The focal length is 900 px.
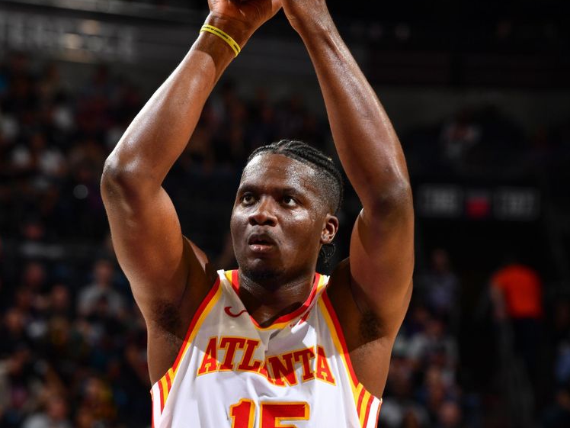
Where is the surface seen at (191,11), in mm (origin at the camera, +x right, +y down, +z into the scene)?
(-1727, -3750, 16600)

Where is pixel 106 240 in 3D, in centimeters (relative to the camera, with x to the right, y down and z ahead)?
(-226, 34, 1133)

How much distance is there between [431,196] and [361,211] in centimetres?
1249

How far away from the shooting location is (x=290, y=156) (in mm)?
2921

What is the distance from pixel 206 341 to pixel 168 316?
14cm

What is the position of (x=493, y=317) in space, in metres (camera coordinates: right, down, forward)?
(3.06, 1.52, 13.19)

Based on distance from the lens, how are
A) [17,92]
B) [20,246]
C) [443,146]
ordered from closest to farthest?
1. [20,246]
2. [17,92]
3. [443,146]

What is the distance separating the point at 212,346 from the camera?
110 inches

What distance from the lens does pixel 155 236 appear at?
8.70 ft

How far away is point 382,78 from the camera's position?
1731cm

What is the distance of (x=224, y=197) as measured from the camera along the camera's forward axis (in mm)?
12574

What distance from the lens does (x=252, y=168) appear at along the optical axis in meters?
2.91

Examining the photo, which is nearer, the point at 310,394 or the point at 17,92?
the point at 310,394

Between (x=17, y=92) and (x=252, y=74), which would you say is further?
(x=252, y=74)

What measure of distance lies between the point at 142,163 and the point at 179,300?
47 cm

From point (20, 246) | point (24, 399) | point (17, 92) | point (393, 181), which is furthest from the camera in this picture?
point (17, 92)

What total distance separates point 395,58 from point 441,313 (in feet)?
21.4

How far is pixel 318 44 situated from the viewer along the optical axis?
269 centimetres

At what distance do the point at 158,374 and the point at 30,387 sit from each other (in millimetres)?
6864

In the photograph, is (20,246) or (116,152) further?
(20,246)

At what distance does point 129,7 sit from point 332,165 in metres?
13.7

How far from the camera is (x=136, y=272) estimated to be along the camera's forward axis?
8.82 ft

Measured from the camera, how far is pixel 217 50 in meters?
2.92
